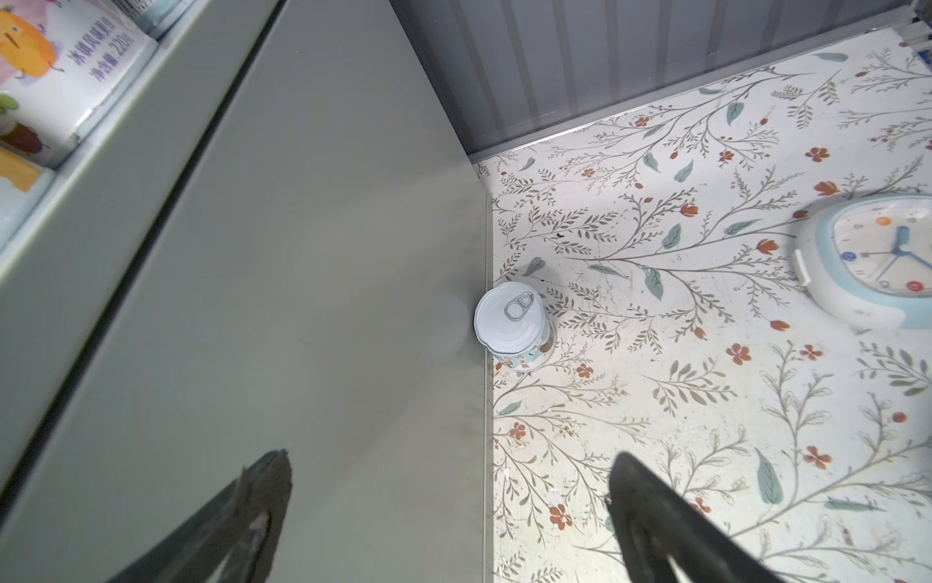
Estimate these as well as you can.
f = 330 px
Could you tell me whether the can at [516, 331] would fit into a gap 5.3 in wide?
Yep.
